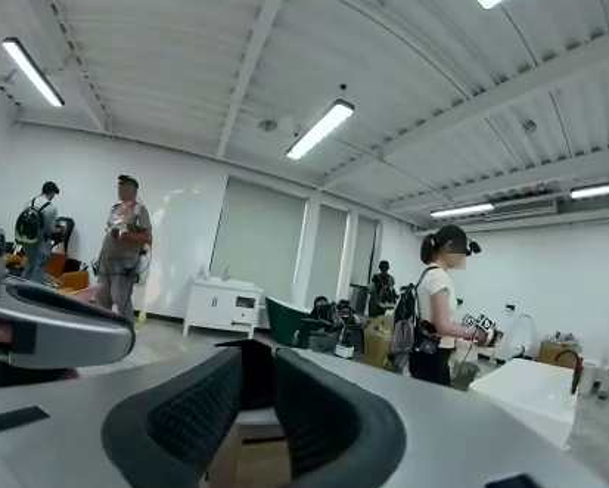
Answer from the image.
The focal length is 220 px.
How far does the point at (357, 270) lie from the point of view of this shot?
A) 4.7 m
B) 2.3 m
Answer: A
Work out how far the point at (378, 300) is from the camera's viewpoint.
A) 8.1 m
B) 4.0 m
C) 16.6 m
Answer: B
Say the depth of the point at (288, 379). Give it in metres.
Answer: 0.1 m
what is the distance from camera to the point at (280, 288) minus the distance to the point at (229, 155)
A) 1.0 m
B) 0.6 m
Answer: B
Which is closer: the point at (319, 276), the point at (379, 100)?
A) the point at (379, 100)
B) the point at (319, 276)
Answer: A
